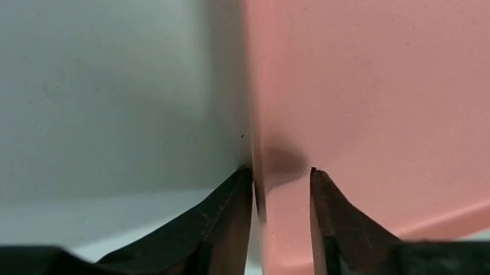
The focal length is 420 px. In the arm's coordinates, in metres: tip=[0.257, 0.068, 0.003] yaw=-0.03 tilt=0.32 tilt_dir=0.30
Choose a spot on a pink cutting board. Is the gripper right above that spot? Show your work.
Pink cutting board: pixel (439, 18)
Where the gripper would land: (274, 168)
Gap right in the picture: about 0.054 m
Gap up in the picture: about 0.052 m
Picture right, in the arm's axes = (cos(yaw), sin(yaw)) = (cos(-0.03), sin(-0.03)) = (1.000, -0.030)
Picture up, in the arm's axes = (-sin(yaw), cos(yaw)) = (0.030, 1.000)
Move = gap right * picture right + gap up * picture up = 0.054 * (1.000, -0.030) + 0.052 * (0.030, 1.000) = (0.056, 0.050) m
New position = tip + move = (0.257, 0.068) + (0.056, 0.050) = (0.313, 0.118) m
Distance to move = sqrt(0.056^2 + 0.050^2) = 0.075 m
Lined up (within 0.02 m)? 0.075 >= 0.02, so no
